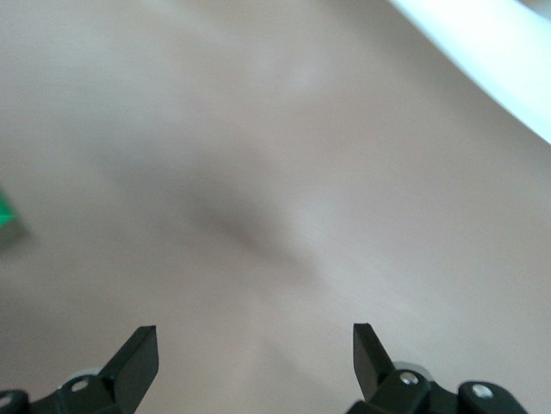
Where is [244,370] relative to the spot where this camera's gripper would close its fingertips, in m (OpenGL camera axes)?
(-0.016, -0.071, -0.103)

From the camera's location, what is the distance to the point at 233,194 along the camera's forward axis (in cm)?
26.9

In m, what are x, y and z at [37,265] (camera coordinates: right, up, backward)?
(-0.192, -0.045, -0.264)

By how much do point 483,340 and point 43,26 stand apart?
1.447 feet

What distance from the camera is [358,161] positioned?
272 mm

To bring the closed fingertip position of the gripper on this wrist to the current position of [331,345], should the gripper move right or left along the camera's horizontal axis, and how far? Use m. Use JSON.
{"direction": "right", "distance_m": 0.055}

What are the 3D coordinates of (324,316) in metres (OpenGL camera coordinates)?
(0.038, -0.087, -0.269)

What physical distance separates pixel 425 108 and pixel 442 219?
0.304ft

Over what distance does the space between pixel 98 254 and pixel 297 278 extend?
161 mm

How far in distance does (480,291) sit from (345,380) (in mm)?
133

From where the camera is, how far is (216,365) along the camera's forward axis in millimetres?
266

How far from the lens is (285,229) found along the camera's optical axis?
0.270m

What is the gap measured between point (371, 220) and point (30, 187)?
0.276 m

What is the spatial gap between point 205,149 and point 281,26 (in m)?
0.119

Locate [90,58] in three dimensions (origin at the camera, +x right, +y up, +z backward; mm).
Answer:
(-152, 122, -268)

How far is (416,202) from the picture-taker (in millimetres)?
273

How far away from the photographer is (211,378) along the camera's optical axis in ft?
0.873

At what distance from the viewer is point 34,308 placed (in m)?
0.263

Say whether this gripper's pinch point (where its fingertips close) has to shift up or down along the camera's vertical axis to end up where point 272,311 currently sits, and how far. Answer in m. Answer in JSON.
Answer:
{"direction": "down", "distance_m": 0.023}

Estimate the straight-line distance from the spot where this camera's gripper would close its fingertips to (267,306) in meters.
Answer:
0.106

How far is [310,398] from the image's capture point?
0.268m

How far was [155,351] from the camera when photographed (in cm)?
14.7
